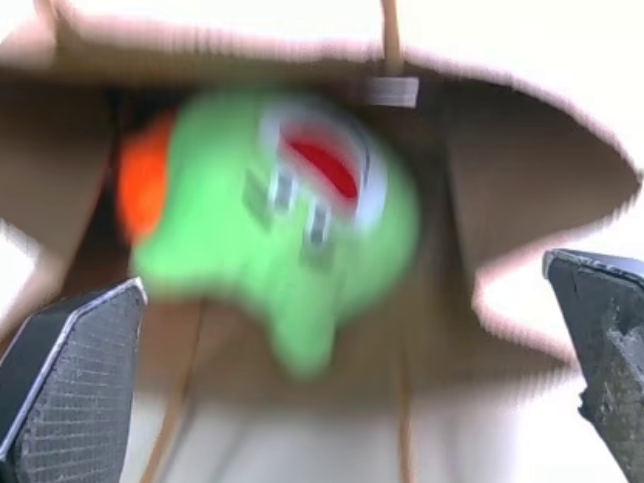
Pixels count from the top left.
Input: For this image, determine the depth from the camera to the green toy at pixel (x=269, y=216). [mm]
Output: Maybe 173 mm.
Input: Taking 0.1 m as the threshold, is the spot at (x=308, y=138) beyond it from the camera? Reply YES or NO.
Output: YES
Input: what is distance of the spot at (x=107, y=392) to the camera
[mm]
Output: Around 84 mm.
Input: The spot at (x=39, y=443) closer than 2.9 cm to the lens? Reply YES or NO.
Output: NO
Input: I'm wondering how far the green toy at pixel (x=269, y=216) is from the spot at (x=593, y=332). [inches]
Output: I'd say 4.0 in.
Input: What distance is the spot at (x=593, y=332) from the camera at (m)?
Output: The spot at (x=593, y=332) sits about 0.091 m away.
